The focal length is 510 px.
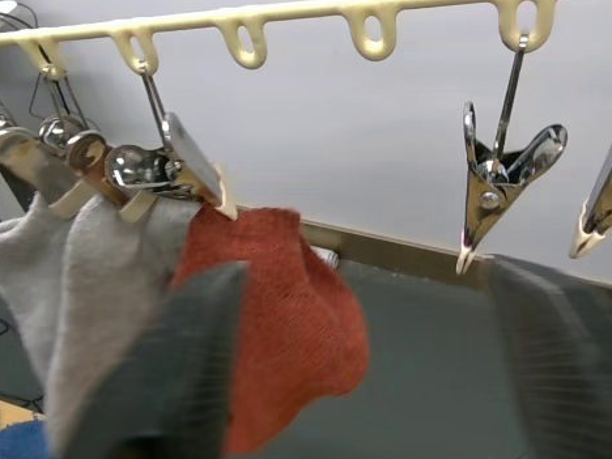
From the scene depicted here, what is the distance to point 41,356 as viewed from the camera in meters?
0.249

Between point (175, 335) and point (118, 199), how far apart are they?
14.5cm

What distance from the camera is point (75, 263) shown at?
0.689 ft

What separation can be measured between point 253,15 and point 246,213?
3.16 inches

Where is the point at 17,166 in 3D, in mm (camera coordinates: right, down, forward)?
(-111, -24, 197)

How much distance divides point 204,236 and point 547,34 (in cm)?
14.3

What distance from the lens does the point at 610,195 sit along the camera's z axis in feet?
0.569

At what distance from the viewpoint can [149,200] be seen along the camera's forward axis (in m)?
0.207

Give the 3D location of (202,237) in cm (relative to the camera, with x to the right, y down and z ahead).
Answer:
(-4.3, 0.3, 21.2)

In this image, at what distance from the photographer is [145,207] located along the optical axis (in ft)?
0.681

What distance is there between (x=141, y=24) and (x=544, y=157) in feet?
0.482

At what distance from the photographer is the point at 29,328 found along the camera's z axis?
0.247 m

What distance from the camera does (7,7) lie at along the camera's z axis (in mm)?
948

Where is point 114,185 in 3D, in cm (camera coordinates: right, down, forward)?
(-7.3, -1.7, 19.6)

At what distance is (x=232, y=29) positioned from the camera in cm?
16.7

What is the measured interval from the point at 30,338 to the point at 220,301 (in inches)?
8.14

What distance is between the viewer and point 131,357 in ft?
0.237
